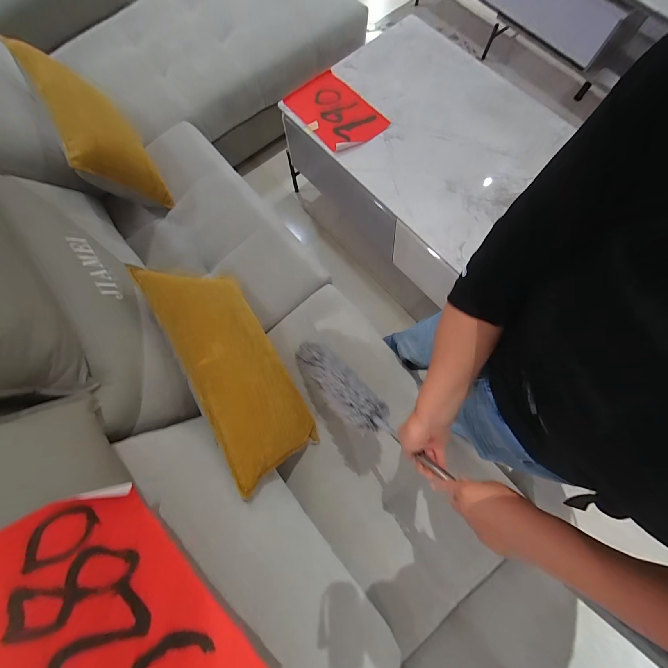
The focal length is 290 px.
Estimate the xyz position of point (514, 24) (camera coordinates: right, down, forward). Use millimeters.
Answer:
(1046, -1793, 1683)

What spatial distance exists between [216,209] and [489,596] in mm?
1509

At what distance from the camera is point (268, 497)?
72.9 cm

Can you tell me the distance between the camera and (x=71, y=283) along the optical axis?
748mm

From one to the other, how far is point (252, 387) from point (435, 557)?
678 millimetres

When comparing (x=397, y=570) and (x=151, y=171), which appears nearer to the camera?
(x=397, y=570)

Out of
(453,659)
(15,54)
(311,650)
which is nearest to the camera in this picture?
(311,650)

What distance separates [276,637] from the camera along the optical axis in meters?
0.519

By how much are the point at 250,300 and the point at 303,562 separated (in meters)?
0.719

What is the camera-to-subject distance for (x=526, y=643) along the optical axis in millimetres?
755

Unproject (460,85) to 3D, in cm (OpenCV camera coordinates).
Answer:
(50.0, -97.8, 114.6)

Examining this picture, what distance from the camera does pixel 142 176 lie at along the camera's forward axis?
100.3 cm

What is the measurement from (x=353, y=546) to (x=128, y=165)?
4.469 ft

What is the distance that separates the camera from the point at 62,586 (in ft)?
1.187

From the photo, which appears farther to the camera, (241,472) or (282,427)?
(282,427)

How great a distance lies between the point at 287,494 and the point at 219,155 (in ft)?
4.240

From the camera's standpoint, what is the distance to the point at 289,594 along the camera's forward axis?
584mm

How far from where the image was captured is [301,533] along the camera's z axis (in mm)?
694

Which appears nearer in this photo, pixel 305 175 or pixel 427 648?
pixel 427 648

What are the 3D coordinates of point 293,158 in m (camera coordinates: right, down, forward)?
(-0.190, -0.819, 1.355)

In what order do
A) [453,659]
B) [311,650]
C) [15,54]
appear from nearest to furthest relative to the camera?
1. [311,650]
2. [453,659]
3. [15,54]

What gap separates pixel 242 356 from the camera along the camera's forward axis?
30.07 inches

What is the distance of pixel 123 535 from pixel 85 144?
107.4 centimetres
